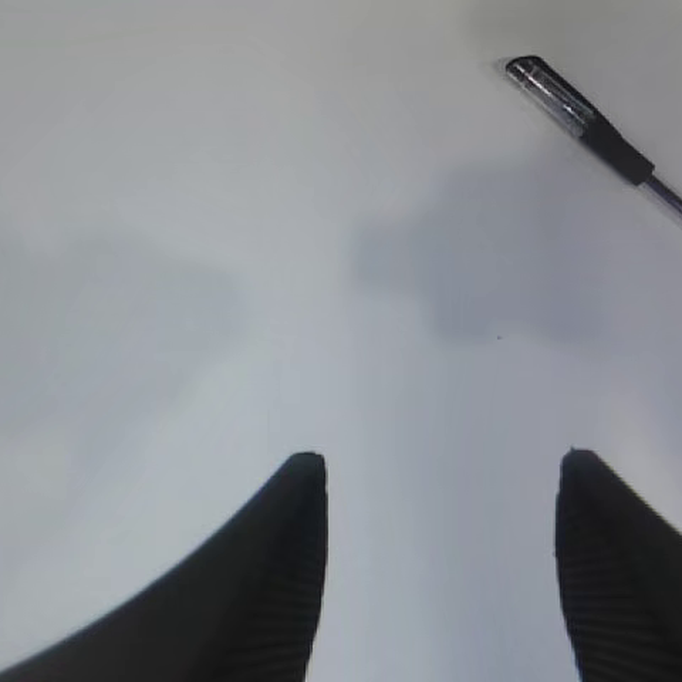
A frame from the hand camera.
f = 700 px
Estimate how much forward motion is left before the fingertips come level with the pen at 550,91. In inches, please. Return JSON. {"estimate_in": 7.1}
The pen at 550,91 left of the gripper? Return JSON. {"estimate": false}
